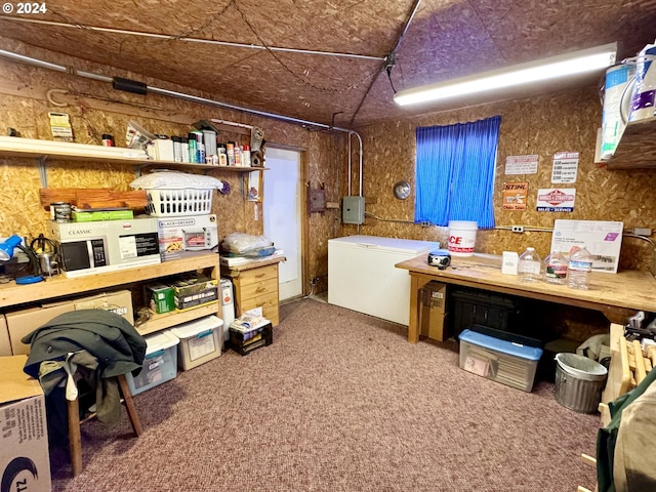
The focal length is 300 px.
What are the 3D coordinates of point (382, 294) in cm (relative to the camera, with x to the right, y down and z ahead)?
(60, 53, 329)

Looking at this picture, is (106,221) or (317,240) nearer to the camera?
(106,221)

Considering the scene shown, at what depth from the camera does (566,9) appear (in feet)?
4.98

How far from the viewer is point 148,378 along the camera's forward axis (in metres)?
2.12

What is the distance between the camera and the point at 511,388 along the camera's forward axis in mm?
2148

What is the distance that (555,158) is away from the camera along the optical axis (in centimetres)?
273

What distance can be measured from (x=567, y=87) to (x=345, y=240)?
250cm

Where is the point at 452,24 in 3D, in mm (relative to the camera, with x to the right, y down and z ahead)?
(681, -1214, 1652)

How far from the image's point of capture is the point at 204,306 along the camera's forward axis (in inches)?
96.3

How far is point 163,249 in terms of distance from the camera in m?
2.22

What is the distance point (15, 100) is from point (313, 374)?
2677 mm

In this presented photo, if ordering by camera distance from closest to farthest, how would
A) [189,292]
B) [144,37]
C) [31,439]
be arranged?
[31,439] → [144,37] → [189,292]

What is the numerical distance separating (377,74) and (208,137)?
1478mm

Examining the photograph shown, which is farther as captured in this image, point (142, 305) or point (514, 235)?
point (514, 235)

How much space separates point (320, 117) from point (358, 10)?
6.73ft

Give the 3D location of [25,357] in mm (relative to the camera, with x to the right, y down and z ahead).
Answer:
(-1542, 566, 1537)

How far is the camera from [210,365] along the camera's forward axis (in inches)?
96.3

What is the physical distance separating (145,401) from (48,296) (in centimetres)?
89

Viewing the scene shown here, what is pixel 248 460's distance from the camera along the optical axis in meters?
1.57

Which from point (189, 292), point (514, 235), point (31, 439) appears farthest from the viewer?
point (514, 235)

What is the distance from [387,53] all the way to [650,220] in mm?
2450

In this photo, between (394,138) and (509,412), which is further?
(394,138)

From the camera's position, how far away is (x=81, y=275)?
1835 millimetres
